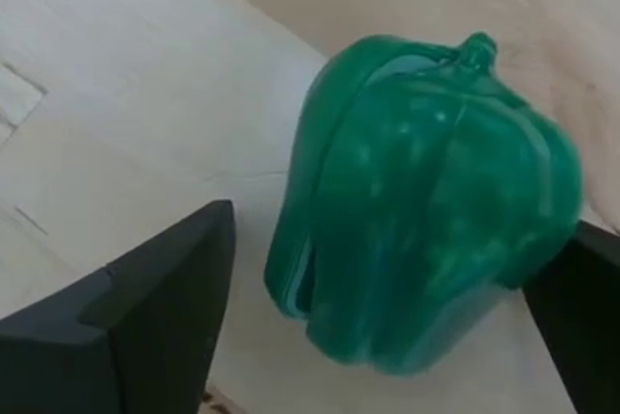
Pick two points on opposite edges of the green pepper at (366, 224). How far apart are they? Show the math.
Physical span: about 5.1 cm
Opposite edges: (277, 304), (515, 94)
Apparent span = sqrt((515 - 277)^2 + (304 - 94)^2) = 317 px
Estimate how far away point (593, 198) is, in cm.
11.3
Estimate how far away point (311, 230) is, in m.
0.082
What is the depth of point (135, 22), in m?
0.122
